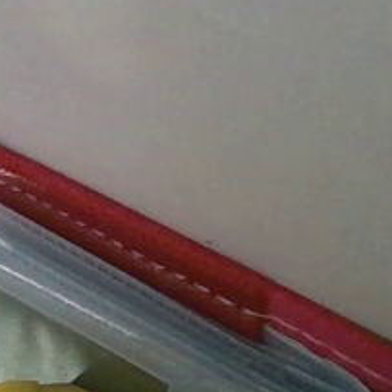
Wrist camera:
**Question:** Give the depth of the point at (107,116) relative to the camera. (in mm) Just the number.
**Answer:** 82

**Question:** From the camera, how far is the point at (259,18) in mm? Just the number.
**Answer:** 64

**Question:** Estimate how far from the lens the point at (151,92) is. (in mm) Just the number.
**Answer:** 76

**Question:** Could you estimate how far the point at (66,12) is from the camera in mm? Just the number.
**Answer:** 79

